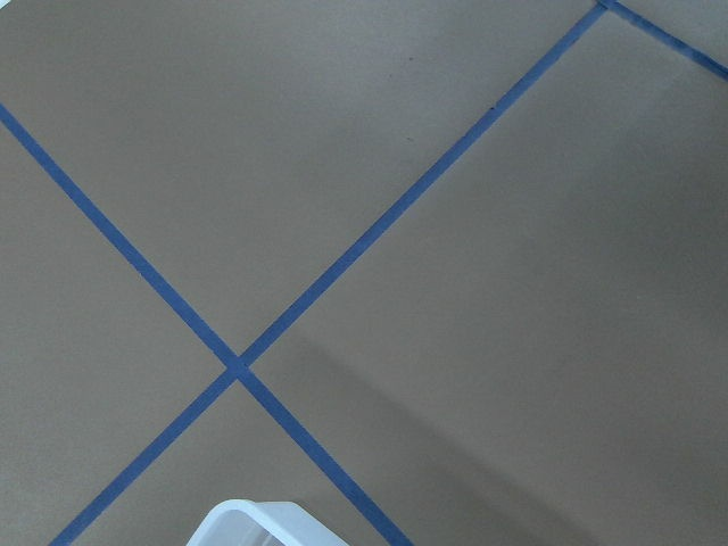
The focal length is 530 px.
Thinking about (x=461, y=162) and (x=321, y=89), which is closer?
(x=461, y=162)

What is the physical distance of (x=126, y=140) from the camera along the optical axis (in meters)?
0.42

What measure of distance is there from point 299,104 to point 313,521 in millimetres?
298

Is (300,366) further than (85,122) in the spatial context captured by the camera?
No

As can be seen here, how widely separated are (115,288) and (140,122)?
0.14m

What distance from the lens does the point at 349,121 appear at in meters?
0.41

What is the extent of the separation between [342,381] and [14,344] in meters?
0.24

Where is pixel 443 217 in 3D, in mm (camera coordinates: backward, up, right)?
(-376, 41, 56)

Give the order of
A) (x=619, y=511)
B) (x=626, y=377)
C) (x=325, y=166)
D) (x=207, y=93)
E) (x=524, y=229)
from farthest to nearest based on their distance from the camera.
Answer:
1. (x=207, y=93)
2. (x=325, y=166)
3. (x=524, y=229)
4. (x=626, y=377)
5. (x=619, y=511)

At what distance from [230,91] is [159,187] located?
96 mm

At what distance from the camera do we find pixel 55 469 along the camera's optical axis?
1.131 feet

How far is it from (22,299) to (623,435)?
419 millimetres

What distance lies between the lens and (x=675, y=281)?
0.35 meters

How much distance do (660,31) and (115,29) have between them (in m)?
0.45

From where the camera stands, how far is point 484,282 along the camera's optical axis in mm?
359

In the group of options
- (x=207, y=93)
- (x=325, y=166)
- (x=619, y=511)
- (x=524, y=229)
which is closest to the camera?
(x=619, y=511)

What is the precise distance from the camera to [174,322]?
0.37 meters

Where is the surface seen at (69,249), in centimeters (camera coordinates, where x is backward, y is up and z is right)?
(-39.2, 2.0, -21.9)

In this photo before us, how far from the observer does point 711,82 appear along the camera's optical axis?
391 mm

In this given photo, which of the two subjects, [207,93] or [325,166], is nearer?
[325,166]

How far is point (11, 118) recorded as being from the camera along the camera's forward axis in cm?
43.2

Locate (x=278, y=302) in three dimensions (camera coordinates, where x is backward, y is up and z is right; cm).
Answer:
(-36.7, -1.8, -6.0)

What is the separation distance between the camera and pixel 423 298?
35.9 centimetres
